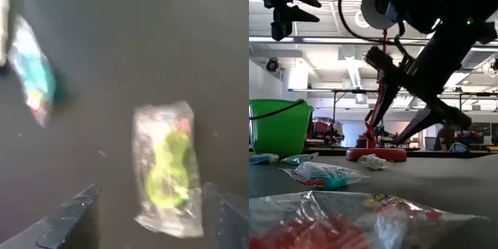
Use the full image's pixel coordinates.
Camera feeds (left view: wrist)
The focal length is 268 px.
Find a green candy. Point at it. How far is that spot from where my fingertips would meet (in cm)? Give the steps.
Where the fingertips would meet: pixel (158, 194), depth ~ 10.9 cm
Green candy: pixel (168, 168), depth ~ 15.2 cm
Forward = object depth - fingertip depth = 15.2 - 10.9 = 4.3 cm
Right of the fingertips ~ 1.0 cm
Down from the fingertips ~ -0.7 cm
Straight-line distance = sqrt(forward**2 + right**2 + down**2) = sqrt(4.3**2 + 1.0**2 + (-0.7)**2) = 4.5 cm
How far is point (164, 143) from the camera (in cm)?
15.3
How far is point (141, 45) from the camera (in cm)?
16.7
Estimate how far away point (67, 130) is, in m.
0.201
